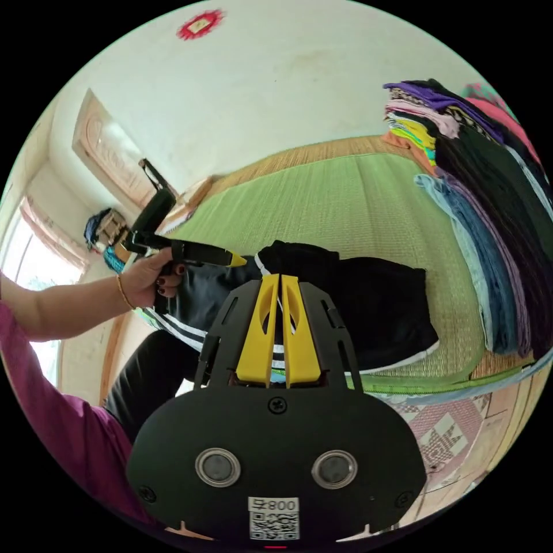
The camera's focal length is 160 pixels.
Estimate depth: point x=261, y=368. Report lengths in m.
0.061
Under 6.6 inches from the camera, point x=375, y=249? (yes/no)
no
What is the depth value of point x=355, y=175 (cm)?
41.2
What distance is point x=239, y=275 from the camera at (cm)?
35.6
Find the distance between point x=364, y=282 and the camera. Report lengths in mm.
247
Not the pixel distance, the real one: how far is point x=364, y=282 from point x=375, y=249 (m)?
0.083
